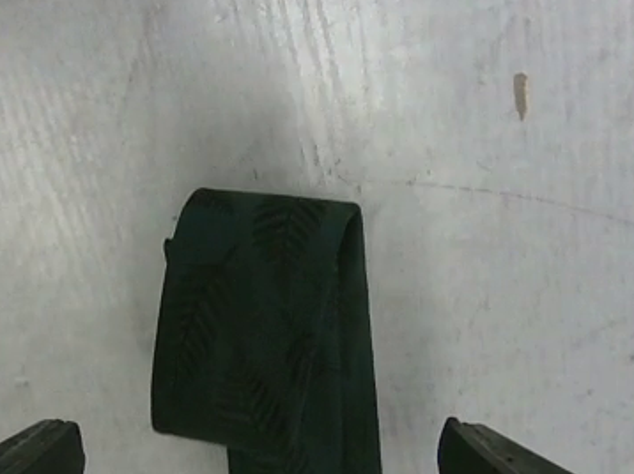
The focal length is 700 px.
In the direction the gripper is pointing, how far off is the dark green leaf-printed fabric necktie in centimetres? No need to be exact. Write numbers in words.

three centimetres

